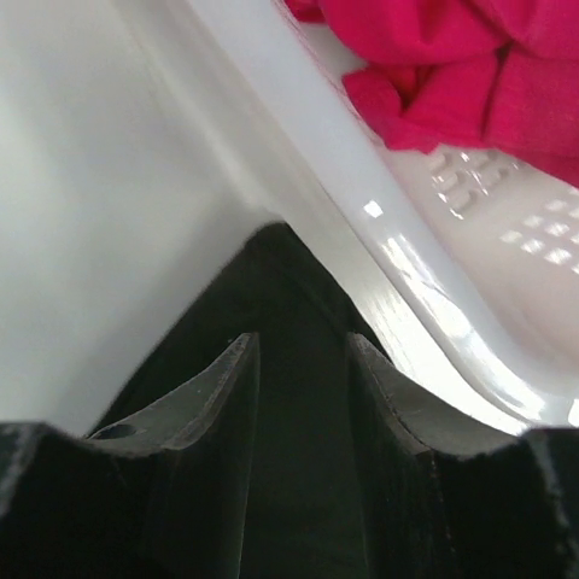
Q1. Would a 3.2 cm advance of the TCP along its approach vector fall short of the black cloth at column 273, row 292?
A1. Yes

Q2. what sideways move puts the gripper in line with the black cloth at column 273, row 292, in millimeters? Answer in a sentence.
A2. The lateral move that lines the hand up with the black cloth at column 273, row 292 is 12 mm left.

